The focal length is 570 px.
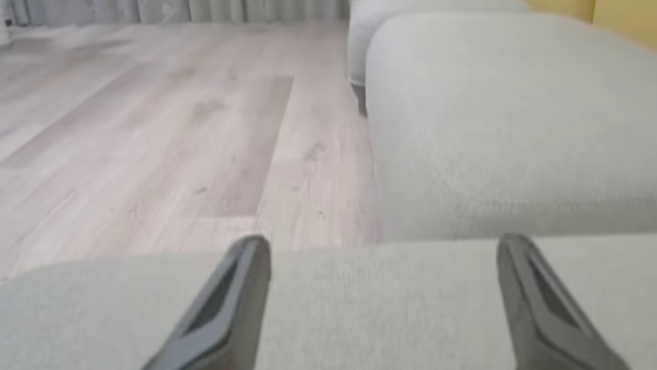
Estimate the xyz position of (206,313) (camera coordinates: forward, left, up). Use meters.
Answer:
(0.090, 0.019, -0.020)

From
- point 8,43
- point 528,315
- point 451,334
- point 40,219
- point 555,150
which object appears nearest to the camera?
point 528,315

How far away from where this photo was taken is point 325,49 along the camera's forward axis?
2819 mm

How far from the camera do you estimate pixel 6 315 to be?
0.372 m

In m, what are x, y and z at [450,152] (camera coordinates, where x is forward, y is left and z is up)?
(0.648, -0.141, 0.037)

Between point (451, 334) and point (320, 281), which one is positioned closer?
point (451, 334)

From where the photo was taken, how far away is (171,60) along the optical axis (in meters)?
2.702

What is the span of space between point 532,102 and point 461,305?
471 millimetres

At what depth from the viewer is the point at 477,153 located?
62.5cm

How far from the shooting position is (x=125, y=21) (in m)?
3.663

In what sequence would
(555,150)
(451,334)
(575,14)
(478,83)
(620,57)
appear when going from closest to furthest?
(451,334), (555,150), (478,83), (620,57), (575,14)

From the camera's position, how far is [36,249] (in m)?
1.171

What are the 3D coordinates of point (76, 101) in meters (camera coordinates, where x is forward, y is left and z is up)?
(2.128, 0.893, 0.297)

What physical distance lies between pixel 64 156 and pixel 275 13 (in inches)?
89.38

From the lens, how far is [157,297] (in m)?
0.371

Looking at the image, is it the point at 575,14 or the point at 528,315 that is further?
the point at 575,14

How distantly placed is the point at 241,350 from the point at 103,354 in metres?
0.268

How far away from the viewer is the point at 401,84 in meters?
0.959

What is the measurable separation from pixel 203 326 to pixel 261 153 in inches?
60.02

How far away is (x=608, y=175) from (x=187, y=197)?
1.012m

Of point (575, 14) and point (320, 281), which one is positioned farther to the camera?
point (575, 14)

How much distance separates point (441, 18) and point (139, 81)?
55.87 inches

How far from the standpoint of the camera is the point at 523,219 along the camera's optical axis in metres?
0.542
